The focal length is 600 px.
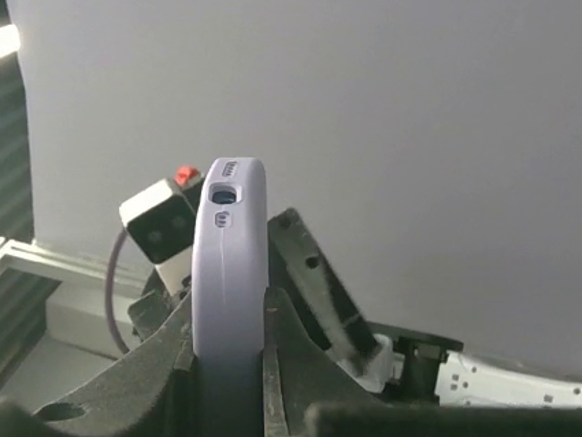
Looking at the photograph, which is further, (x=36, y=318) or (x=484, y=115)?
(x=36, y=318)

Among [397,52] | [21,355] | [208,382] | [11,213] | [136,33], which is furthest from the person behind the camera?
[21,355]

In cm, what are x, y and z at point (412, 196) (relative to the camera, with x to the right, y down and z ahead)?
(15.2, -2.8, 75.3)

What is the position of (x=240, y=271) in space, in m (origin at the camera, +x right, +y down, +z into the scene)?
(-0.009, 0.009, 0.102)

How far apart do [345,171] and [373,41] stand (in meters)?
0.17

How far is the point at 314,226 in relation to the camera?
0.81 m

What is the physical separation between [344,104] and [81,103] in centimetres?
34.8

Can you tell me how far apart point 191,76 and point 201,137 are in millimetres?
82

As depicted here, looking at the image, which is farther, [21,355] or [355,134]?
[21,355]

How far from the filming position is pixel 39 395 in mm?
3214

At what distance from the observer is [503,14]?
62.0cm

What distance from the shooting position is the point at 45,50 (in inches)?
29.36

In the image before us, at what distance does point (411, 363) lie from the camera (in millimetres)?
661

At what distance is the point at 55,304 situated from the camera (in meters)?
3.41

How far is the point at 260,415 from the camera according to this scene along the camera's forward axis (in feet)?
0.33

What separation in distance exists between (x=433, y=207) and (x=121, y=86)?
42.5 cm

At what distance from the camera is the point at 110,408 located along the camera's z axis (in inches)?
2.78

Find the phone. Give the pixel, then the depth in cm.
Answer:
(228, 236), 10.5 cm
